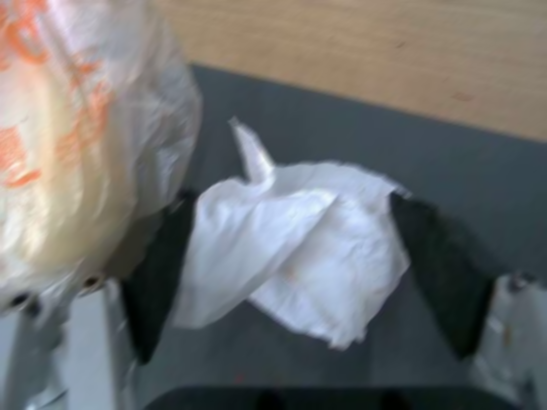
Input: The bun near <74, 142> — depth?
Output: 90 millimeters
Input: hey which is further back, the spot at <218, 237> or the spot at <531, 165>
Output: The spot at <531, 165>
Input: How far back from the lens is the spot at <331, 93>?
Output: 195 millimeters
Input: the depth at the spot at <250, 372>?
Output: 122 millimeters
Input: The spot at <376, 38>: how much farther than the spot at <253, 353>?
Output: 99 millimeters
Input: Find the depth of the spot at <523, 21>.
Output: 240 millimeters
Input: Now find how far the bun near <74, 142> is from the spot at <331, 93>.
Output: 156 millimeters
